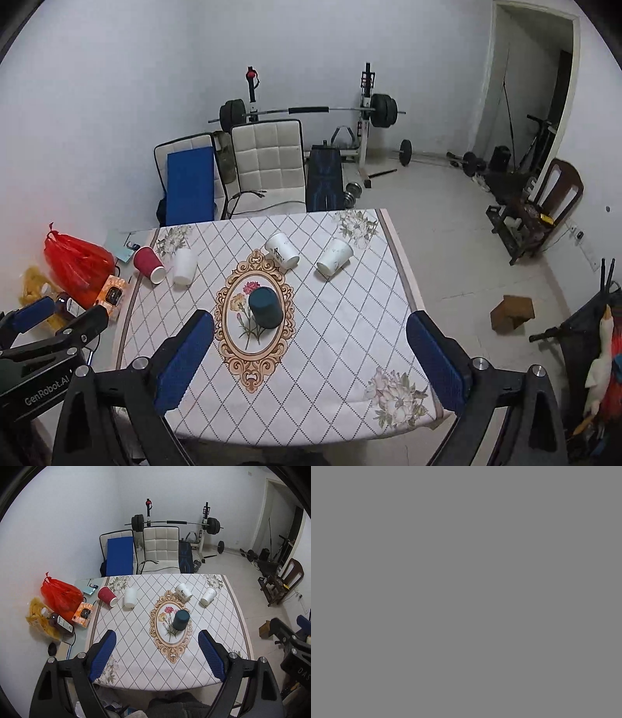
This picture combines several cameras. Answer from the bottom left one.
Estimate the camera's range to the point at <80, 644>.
19.6 inches
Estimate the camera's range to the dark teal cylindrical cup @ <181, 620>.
18.7 inches
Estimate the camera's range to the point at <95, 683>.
15.1 inches
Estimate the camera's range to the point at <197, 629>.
21.3 inches
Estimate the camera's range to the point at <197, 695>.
30.3 inches
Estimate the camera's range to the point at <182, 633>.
21.0 inches
